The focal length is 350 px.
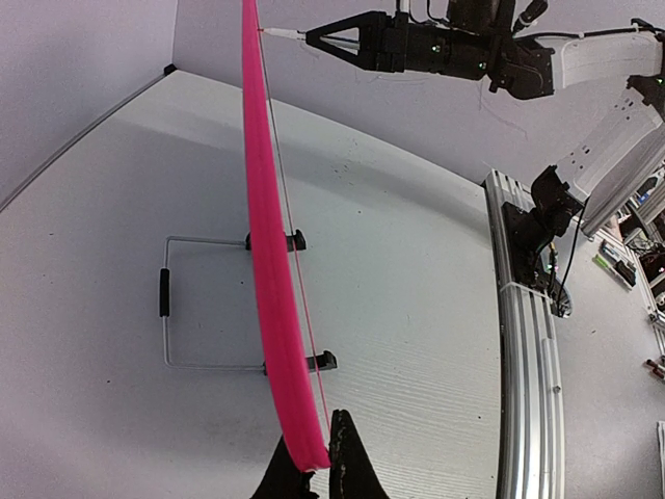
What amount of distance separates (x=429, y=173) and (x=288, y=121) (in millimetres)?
286

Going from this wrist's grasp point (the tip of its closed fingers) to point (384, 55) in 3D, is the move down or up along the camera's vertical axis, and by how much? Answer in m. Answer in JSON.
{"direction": "up", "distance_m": 0.246}

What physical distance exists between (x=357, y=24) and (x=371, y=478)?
38.2 centimetres

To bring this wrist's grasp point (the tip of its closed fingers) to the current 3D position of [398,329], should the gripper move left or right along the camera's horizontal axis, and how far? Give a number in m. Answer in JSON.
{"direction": "right", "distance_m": 0.090}

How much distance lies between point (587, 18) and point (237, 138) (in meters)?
0.68

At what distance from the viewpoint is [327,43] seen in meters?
0.34

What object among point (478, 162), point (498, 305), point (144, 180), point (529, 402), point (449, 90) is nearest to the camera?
point (529, 402)

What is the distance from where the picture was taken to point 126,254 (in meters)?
0.37

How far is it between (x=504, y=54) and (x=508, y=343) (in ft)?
1.23

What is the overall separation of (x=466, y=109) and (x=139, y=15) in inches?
25.51

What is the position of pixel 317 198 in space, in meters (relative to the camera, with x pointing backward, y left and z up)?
(-0.517, 0.009, 0.066)

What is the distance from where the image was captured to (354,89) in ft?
2.12

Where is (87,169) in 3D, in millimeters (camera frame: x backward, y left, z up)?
(-428, 342, 106)

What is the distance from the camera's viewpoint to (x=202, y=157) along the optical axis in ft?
1.66

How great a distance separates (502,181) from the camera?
0.68m

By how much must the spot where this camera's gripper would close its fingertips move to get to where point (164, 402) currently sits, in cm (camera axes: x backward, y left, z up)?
(-19.2, 14.9, -9.8)

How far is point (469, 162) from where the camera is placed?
0.70m

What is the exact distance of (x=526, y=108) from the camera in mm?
580

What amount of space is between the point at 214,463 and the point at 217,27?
2.413 feet

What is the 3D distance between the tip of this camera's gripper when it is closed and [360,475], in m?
0.03

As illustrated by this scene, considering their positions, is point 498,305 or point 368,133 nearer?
point 498,305

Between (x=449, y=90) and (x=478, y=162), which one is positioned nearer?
(x=449, y=90)

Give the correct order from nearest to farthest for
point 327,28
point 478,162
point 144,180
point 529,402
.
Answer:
point 327,28 → point 529,402 → point 144,180 → point 478,162

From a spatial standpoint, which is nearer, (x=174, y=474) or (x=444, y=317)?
(x=174, y=474)

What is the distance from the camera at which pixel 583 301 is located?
0.54 metres

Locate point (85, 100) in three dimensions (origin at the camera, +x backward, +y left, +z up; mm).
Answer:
(-473, 403, 242)

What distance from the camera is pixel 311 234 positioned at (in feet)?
1.53
